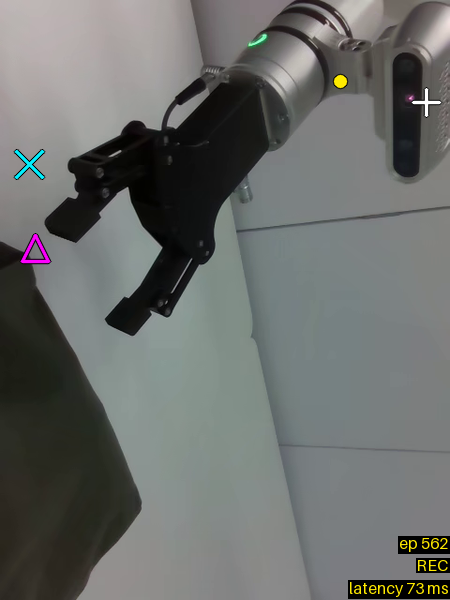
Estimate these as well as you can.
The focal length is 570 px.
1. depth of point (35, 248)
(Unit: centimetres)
40.7
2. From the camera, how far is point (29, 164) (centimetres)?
40.9
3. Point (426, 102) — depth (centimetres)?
34.9
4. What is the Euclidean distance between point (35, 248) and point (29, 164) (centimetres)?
6.1
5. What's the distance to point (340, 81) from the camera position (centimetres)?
39.3
